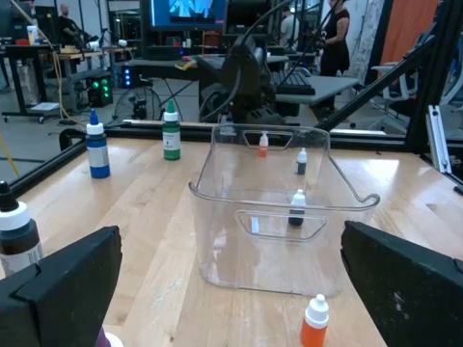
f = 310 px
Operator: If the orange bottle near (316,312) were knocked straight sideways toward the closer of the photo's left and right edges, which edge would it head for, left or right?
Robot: Right
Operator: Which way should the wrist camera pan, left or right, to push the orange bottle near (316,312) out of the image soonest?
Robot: Left
